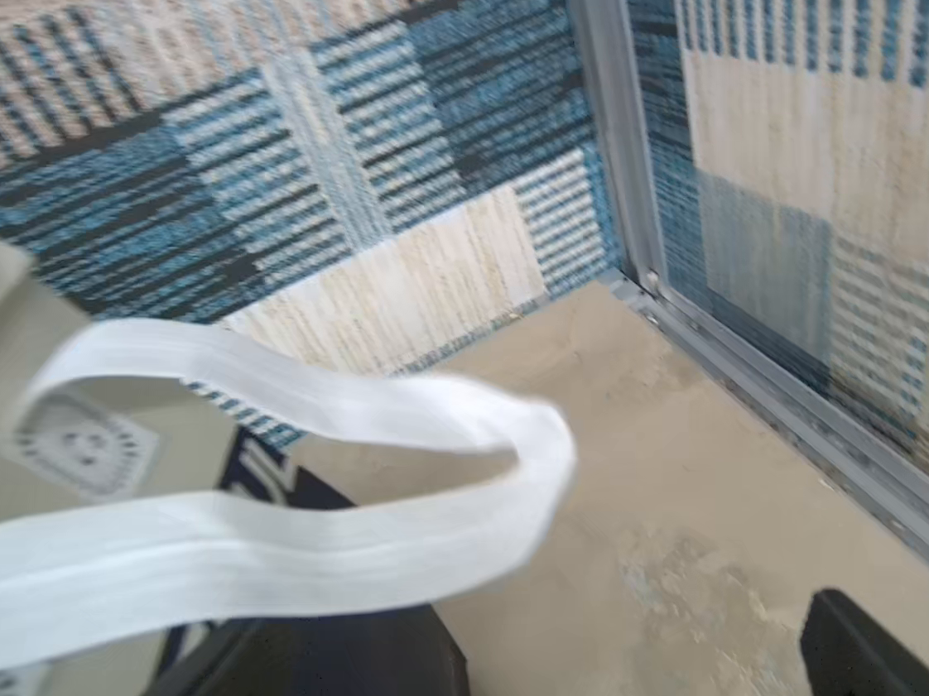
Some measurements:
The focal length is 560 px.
1. What move in the gripper's own frame would carry the fingertips to the white strip at (45,586) (centimetres)? Don't use digits.
left: eight centimetres, up: two centimetres, back: zero centimetres
